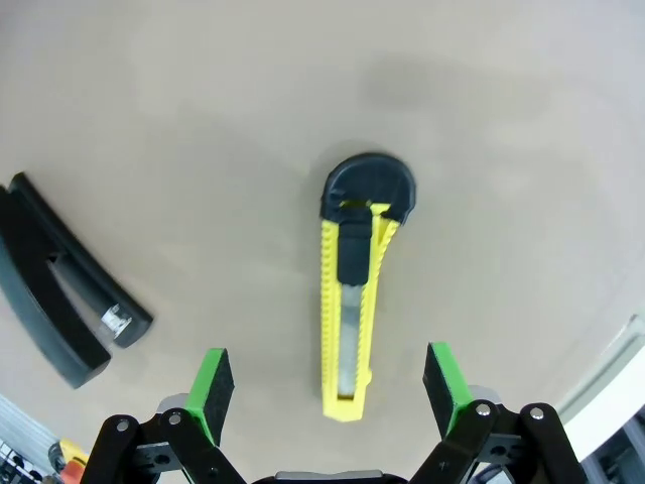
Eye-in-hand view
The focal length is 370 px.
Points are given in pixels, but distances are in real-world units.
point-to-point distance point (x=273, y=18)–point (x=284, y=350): 16 centimetres
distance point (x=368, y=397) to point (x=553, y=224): 14 centimetres
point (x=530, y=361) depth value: 18 centimetres
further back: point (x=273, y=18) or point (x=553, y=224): point (x=553, y=224)
